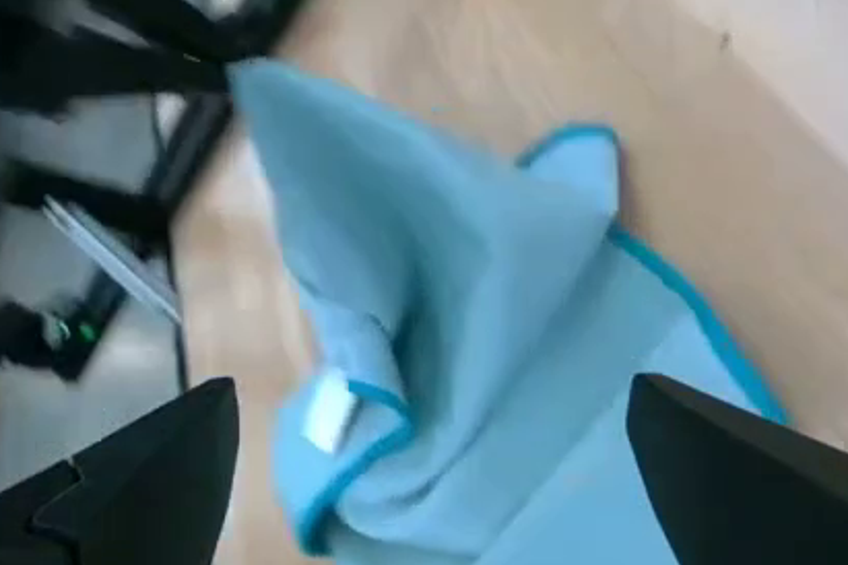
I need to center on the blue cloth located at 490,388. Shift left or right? right
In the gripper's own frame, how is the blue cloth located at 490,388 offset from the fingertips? right 3.7 cm, down 7.1 cm and forward 13.2 cm
